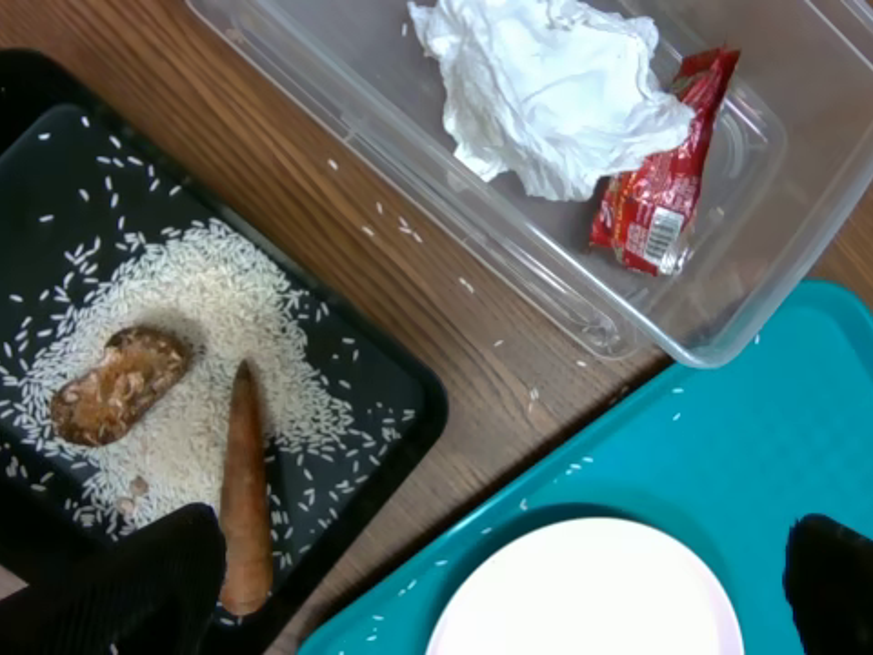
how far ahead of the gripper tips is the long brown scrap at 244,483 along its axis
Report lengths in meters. ~0.159 m
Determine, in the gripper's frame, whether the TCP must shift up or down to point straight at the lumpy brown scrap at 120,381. down
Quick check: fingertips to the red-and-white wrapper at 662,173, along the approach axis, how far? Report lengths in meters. ~0.265 m
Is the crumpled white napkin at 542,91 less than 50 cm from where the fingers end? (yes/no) yes
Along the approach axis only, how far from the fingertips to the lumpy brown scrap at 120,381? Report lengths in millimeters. ~169 mm
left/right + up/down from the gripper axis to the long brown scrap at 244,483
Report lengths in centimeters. left 13.1 cm, down 12.6 cm
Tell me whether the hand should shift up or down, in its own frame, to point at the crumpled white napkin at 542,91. up
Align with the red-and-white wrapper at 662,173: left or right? right
